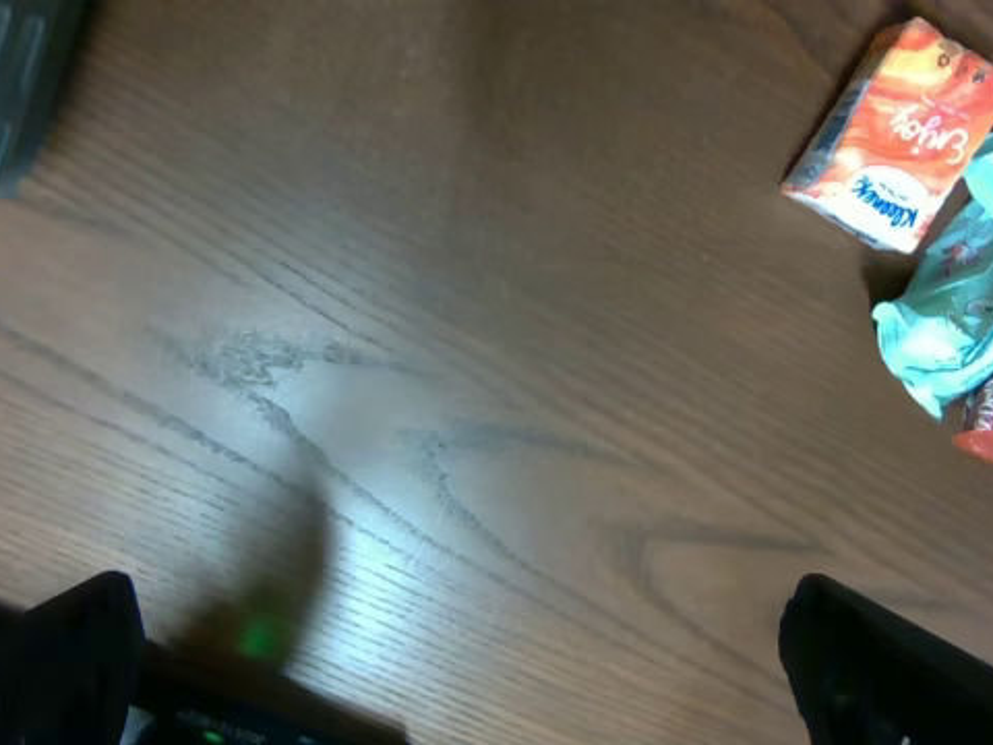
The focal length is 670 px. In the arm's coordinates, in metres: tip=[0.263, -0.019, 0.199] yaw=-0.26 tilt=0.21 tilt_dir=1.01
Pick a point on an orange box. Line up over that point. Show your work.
Orange box: at (925, 96)
Spot straight below the gripper: (427, 325)
Gap right in the picture ≈ 0.188 m
Gap up in the picture ≈ 0.095 m
Picture right, in the arm's axes = (cos(yaw), sin(yaw)) = (cos(-0.26), sin(-0.26)) = (0.966, -0.257)
Picture up, in the arm's axes = (-sin(yaw), cos(yaw)) = (0.257, 0.966)
Move = gap right * picture right + gap up * picture up = 0.188 * (0.966, -0.257) + 0.095 * (0.257, 0.966) = (0.206, 0.043) m
Target = tip + move = (0.263, -0.019) + (0.206, 0.043) = (0.469, 0.024) m
Length of the move = sqrt(0.206^2 + 0.043^2) = 0.210 m
Lined up already (within 0.02 m)? 0.210 >= 0.02, so no
